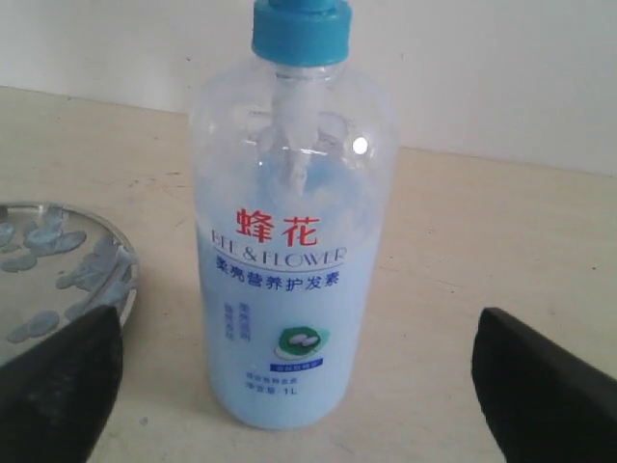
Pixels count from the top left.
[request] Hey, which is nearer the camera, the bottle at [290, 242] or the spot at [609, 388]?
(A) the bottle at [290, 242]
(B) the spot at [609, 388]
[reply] B
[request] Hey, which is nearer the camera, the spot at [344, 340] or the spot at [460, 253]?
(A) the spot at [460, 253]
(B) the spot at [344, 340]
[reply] B
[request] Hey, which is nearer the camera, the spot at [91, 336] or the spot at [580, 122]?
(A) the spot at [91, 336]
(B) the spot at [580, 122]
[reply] A
